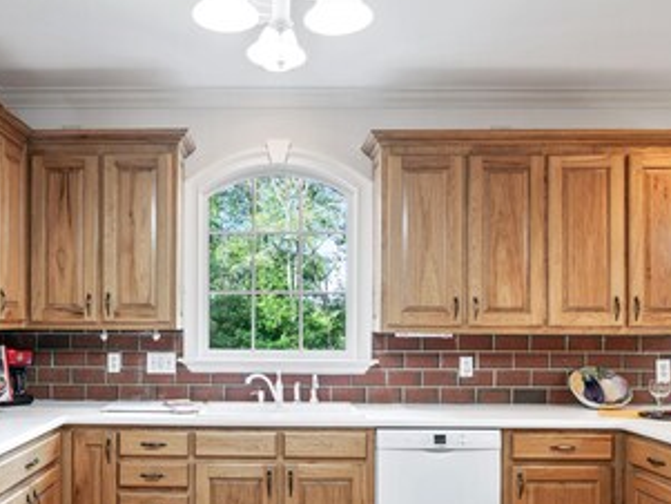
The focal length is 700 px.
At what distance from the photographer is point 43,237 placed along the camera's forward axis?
350 cm

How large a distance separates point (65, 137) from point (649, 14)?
9.01 ft

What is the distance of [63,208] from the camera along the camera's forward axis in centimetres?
353

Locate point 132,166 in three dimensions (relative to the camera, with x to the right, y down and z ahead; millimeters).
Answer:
(-1063, -440, 3581)

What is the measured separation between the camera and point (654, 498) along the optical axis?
3119mm

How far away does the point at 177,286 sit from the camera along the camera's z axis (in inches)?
141

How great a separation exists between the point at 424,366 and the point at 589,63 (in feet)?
5.74

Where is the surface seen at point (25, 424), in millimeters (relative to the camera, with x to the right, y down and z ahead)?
(-1320, 732, 2760)

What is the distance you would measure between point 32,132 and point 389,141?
1.84 meters

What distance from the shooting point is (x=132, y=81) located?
3788 mm

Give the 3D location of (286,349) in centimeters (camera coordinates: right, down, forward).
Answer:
(-30, 57, 401)

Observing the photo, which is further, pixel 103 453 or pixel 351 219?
pixel 351 219

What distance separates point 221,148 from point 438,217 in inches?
50.0

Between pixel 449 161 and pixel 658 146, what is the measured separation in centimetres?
105

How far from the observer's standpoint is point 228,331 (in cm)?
400

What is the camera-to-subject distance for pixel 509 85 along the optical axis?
13.4ft

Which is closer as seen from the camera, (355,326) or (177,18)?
(177,18)

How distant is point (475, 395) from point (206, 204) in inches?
73.6

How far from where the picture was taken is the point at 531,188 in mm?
3790

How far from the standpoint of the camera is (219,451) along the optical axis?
3207 mm

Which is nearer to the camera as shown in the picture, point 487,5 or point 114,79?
point 487,5
